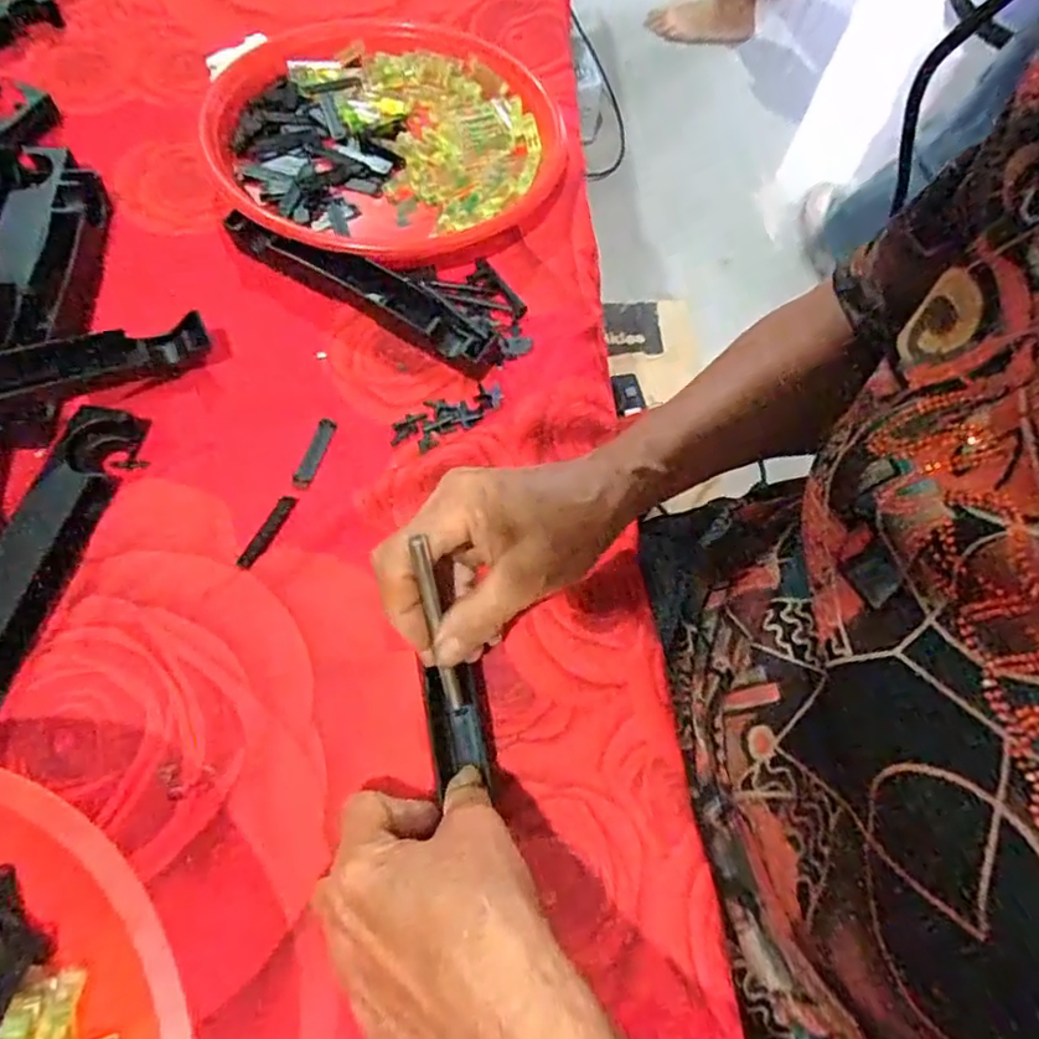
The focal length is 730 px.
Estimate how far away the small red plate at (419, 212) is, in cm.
53.7
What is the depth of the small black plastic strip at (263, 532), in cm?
39.2
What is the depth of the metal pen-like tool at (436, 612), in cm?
32.0
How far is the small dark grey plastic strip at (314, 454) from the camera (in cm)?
42.0
